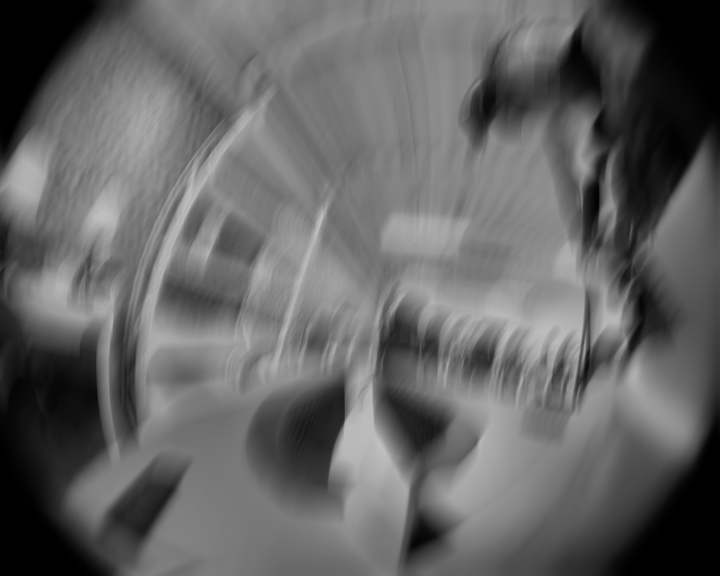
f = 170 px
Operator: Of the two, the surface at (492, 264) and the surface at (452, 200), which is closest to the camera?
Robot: the surface at (452, 200)
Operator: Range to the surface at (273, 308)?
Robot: 1.77m
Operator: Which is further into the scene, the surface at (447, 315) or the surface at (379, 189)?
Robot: the surface at (447, 315)
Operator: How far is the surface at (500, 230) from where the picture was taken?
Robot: 2.34m
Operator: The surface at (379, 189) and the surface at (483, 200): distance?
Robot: 1.52m
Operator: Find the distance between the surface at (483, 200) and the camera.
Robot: 1.93m
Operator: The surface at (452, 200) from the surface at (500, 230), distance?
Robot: 1.07m
